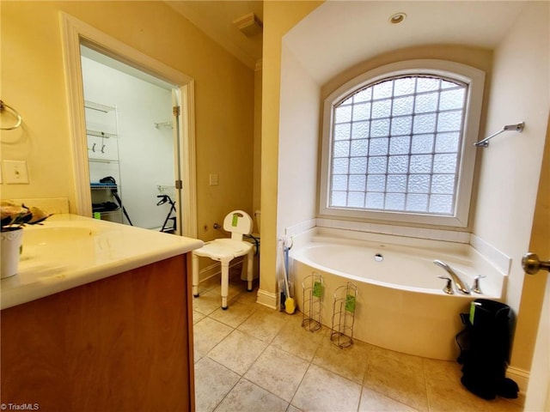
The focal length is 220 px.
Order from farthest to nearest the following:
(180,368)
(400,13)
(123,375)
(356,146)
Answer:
(356,146), (400,13), (180,368), (123,375)

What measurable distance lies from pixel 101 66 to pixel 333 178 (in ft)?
11.4

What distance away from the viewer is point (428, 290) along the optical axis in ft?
4.63

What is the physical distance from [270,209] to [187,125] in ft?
3.86

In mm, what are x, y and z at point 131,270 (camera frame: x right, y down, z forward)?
(-414, 188, 629)

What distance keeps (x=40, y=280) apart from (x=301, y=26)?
2023mm

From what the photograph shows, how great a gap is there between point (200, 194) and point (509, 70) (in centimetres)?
268

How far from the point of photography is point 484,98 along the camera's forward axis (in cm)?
184

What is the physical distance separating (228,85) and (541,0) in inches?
94.8

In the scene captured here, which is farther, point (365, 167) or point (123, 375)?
point (365, 167)

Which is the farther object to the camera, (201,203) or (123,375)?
(201,203)

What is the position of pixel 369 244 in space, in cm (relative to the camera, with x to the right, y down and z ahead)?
(99, 40, 229)

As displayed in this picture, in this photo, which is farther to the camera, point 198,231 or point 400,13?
point 198,231

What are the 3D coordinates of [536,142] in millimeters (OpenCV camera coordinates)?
(1358, -332, 1129)

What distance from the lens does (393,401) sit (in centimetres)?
113

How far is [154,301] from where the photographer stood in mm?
688

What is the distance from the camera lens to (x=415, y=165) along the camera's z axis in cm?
217

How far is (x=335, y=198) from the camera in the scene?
8.45ft

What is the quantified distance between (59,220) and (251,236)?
5.08 ft

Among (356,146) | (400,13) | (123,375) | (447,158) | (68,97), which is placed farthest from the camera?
(356,146)

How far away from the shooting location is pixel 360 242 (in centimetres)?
232

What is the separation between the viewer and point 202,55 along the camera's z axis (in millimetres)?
2193

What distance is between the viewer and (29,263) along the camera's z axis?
0.54 meters
